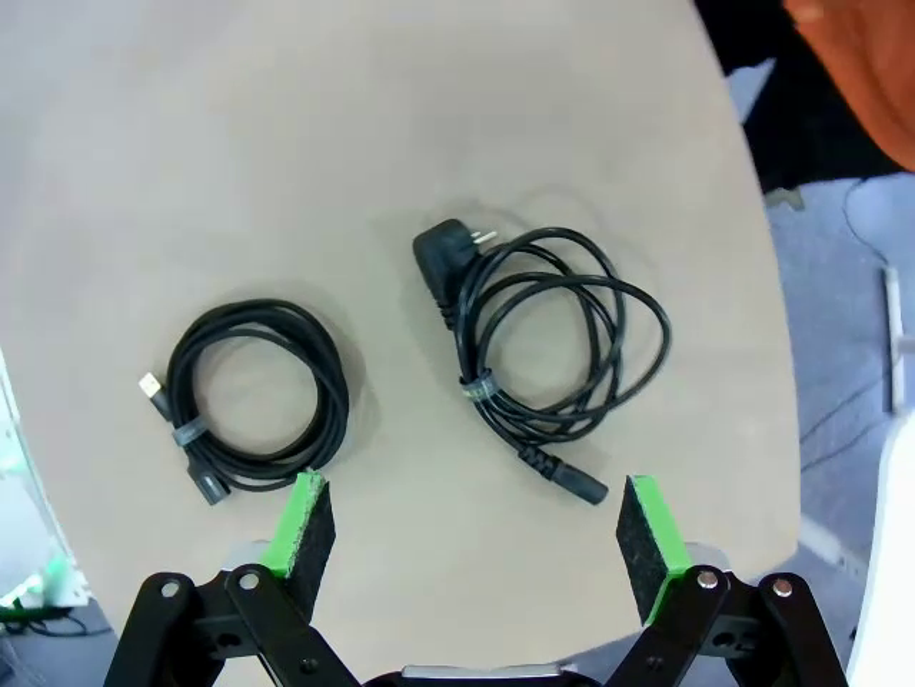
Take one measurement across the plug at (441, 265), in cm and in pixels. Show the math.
True size: about 3.3 cm
Endpoints: (413, 253), (465, 277)
Size in pixels = sqrt((465 - 413)^2 + (277 - 253)^2) = 57 px
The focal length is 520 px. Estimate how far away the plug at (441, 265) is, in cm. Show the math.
Depth = focal length * true size / size in pixels = 520 * 3.3 / 57 = 30.1 cm
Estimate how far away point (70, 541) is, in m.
0.319
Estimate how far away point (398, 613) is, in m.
0.346
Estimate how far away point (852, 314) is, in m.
1.301
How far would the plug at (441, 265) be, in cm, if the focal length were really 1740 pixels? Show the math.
Depth = focal length * true size / size in pixels = 1740 * 3.3 / 57 = 100.7 cm
